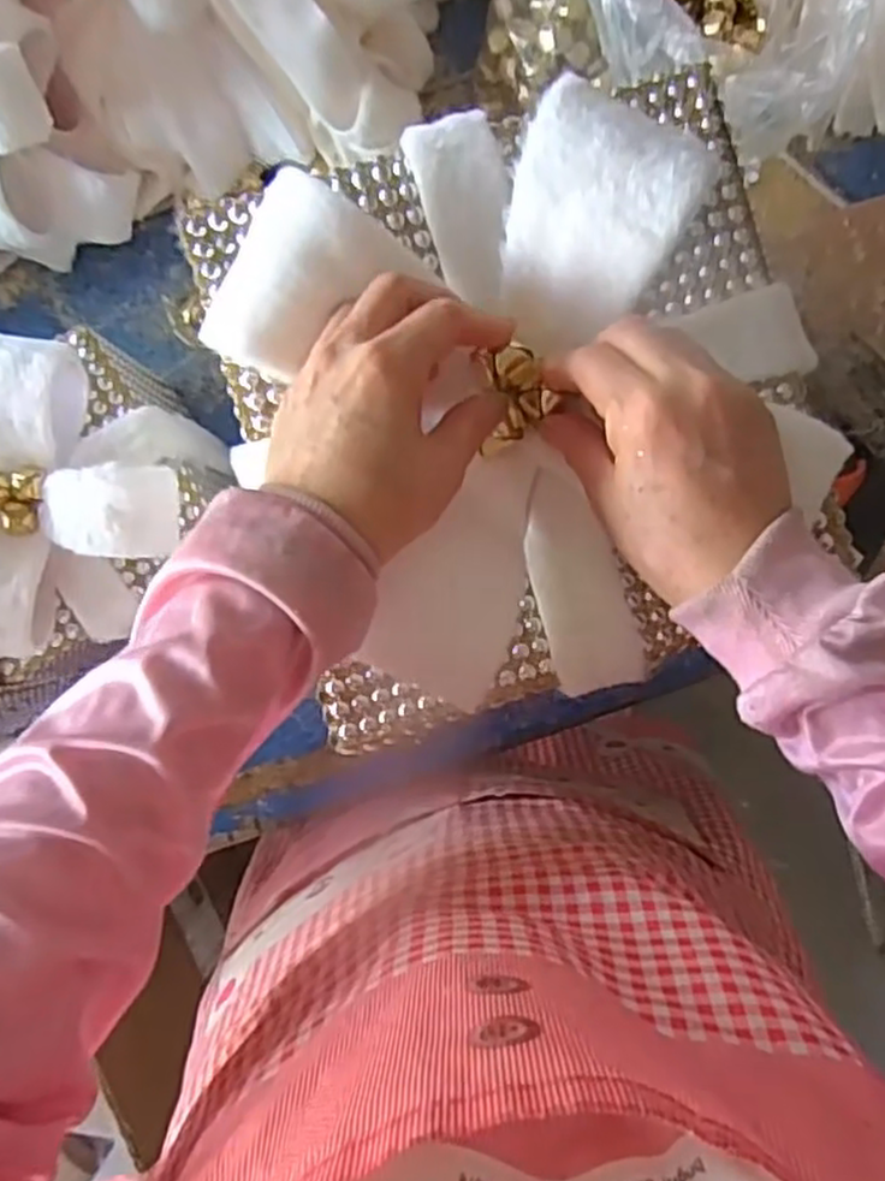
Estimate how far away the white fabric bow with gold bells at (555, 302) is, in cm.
39.6
